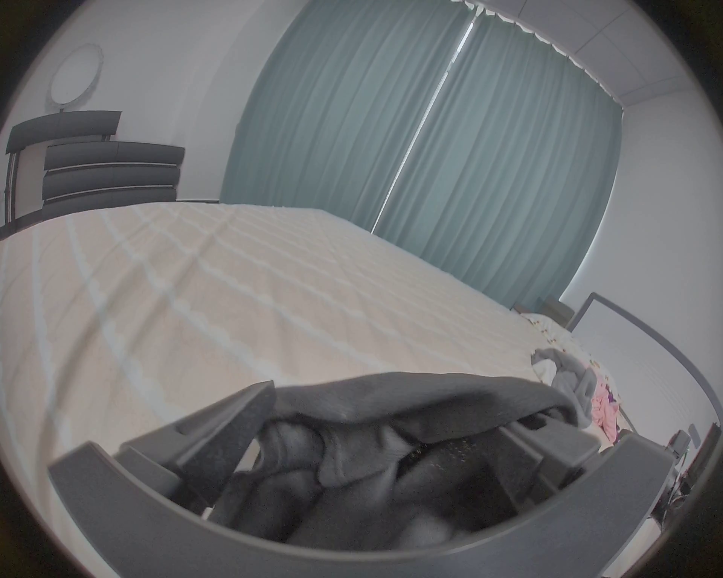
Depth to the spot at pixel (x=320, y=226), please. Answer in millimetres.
~703 millimetres
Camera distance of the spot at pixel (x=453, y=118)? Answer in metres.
~1.005 metres
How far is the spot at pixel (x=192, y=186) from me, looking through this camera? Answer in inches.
~51.0 inches
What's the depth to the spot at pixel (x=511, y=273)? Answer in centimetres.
~128.2 centimetres
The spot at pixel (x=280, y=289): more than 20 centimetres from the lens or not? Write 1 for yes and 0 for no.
1
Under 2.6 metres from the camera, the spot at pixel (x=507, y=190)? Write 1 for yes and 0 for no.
1
